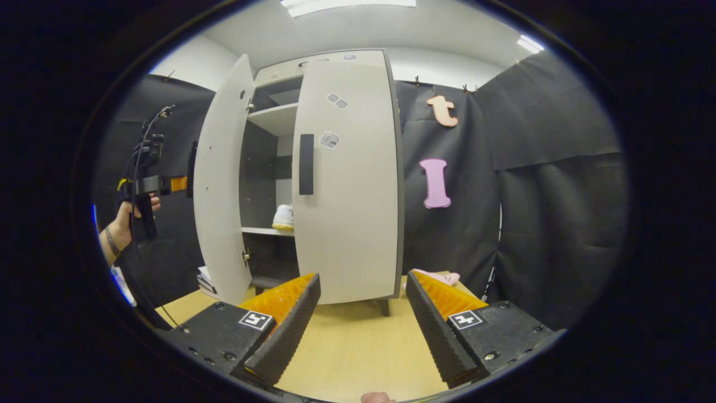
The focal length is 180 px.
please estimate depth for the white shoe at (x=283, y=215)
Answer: 0.44 m.
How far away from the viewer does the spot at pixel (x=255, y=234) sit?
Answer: 0.57 m.
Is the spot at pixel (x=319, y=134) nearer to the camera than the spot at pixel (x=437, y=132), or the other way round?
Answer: The spot at pixel (x=319, y=134).
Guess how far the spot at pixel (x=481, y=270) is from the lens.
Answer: 0.91 m.
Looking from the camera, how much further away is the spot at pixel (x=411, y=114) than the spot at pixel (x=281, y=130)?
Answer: 0.31 m.
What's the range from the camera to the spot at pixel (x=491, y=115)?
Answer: 0.78 m.
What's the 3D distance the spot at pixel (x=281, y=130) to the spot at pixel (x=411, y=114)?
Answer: 0.80 m.
